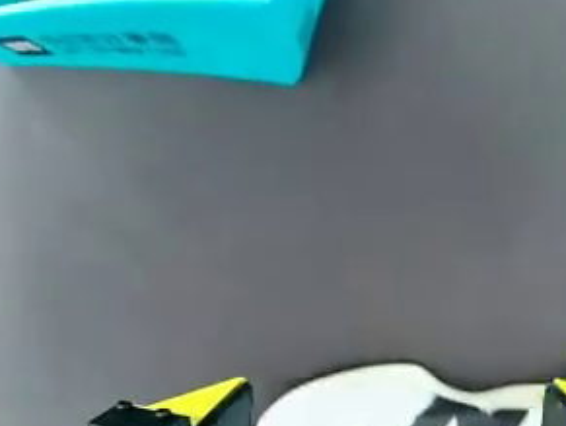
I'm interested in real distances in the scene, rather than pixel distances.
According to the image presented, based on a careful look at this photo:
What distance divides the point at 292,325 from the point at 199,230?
110 millimetres

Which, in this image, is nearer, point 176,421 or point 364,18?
point 176,421

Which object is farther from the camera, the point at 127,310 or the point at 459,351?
the point at 127,310

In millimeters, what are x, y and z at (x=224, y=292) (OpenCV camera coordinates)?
(-50, 65, 338)

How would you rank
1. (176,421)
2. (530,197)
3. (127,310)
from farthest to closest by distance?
(127,310), (530,197), (176,421)

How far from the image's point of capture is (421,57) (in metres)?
0.311

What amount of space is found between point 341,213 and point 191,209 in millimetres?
125

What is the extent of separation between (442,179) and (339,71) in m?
0.123

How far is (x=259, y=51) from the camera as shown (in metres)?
0.264

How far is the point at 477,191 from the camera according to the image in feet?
0.997

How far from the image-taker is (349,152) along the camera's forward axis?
321mm

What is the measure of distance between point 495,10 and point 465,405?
34.0cm

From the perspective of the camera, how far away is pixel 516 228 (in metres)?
0.298

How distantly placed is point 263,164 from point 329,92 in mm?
78

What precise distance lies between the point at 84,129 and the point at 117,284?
0.483ft

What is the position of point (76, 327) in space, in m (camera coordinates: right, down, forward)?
(-0.214, 0.107, 0.366)

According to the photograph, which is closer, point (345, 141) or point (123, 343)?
point (345, 141)

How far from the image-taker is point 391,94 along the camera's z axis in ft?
1.033

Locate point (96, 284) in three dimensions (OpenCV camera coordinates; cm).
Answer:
(-18.2, 6.3, 36.0)

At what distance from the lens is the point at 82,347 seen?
1.198ft

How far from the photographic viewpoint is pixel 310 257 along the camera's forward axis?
12.84 inches

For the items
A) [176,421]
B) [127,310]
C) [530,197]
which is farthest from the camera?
[127,310]

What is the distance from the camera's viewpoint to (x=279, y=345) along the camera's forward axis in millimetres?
331
